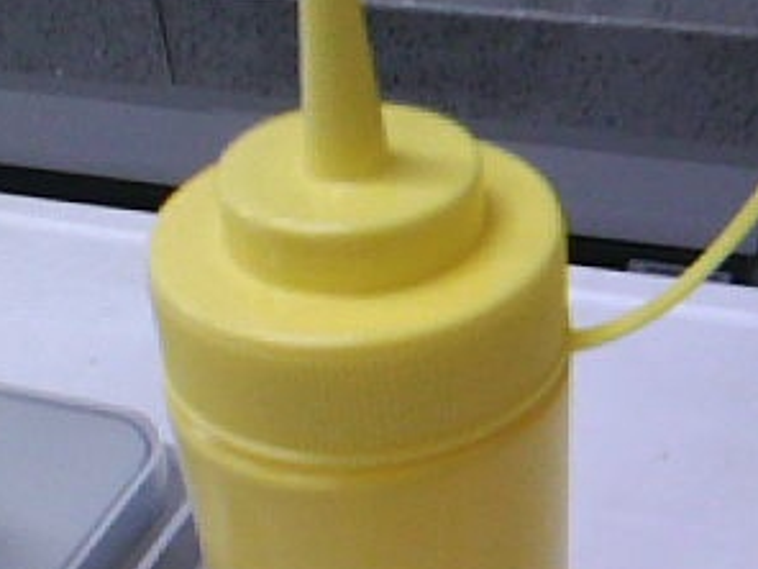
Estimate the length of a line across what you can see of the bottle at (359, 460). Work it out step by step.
True size: about 5.8 cm
Edges: (185, 466), (564, 455)
Size in the image = sqrt((564 - 185)^2 + (466 - 455)^2) = 379 px
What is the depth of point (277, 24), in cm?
44.5
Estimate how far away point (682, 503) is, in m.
0.375
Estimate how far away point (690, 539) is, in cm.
36.3
